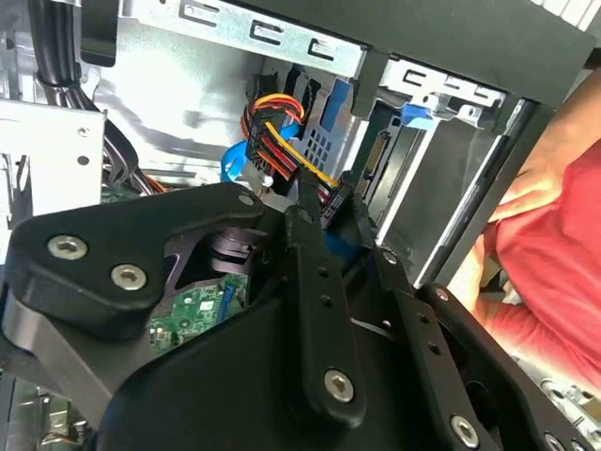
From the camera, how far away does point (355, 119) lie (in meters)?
0.191

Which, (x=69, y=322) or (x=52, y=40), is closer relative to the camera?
(x=69, y=322)

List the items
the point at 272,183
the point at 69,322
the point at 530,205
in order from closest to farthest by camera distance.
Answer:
the point at 69,322
the point at 272,183
the point at 530,205

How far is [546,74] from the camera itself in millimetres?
184

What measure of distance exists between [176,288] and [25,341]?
0.038 meters

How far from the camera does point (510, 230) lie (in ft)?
2.387

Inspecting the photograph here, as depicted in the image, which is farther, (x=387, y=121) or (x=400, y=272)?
(x=387, y=121)

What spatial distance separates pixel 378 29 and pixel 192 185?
9.25 inches

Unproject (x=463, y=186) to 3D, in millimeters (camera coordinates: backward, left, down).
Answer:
(-225, -100, -23)

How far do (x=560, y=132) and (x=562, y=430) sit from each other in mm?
522

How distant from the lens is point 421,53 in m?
0.147

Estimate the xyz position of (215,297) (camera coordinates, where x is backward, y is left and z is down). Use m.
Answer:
(-0.393, 0.088, 0.078)

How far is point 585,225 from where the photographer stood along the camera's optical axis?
61.3 cm

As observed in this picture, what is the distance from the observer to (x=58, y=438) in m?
0.338

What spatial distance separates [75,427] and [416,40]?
16.73 inches

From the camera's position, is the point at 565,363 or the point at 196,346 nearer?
the point at 196,346

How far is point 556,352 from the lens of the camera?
0.650 m

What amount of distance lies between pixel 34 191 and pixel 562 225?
0.763m

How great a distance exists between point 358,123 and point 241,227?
10.5cm

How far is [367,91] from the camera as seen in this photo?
15.0 centimetres

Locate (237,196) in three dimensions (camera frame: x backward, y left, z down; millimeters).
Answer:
(-112, 18, -8)

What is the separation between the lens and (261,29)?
11.9 cm

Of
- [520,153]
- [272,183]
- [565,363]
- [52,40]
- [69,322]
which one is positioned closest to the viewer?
[69,322]
